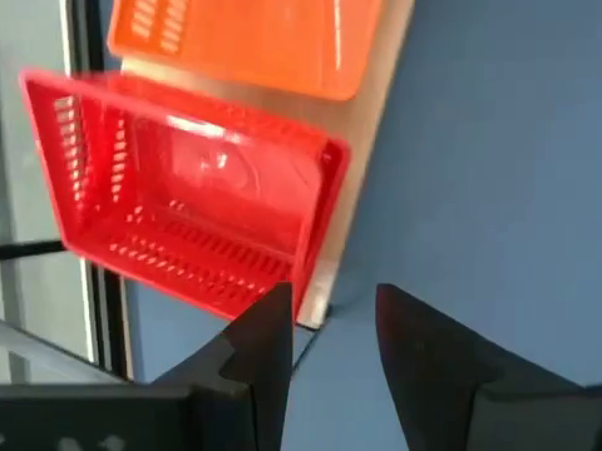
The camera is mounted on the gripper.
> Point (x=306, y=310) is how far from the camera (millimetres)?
approximately 324 mm
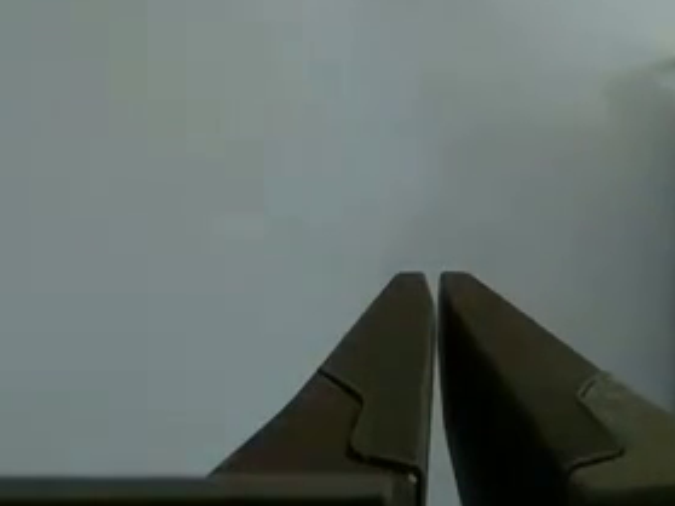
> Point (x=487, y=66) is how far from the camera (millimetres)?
approximately 395 mm
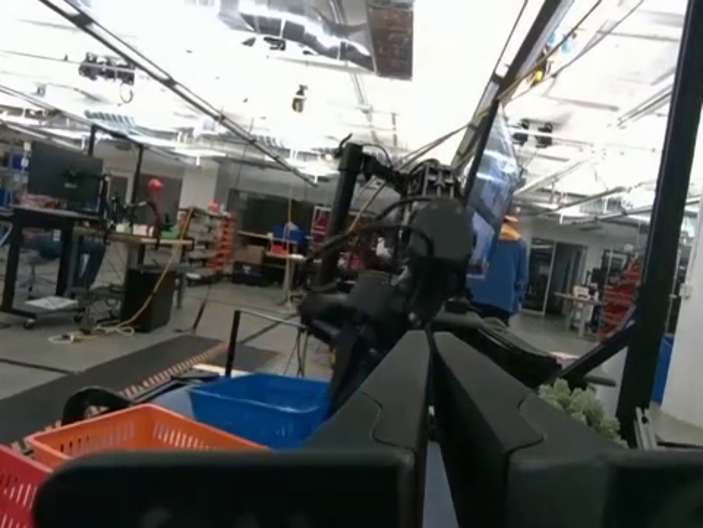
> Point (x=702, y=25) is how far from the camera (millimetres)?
approximately 694 mm
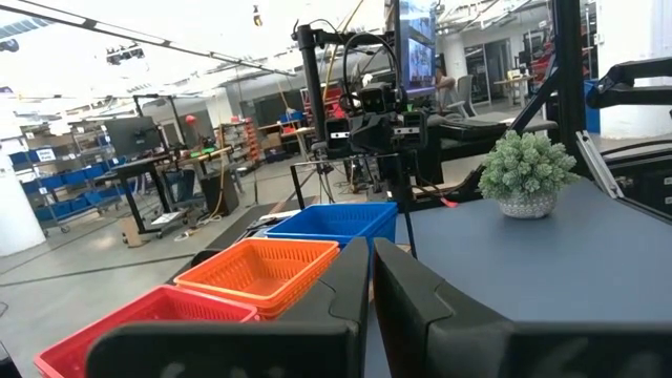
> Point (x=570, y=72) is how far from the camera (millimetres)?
approximately 687 mm
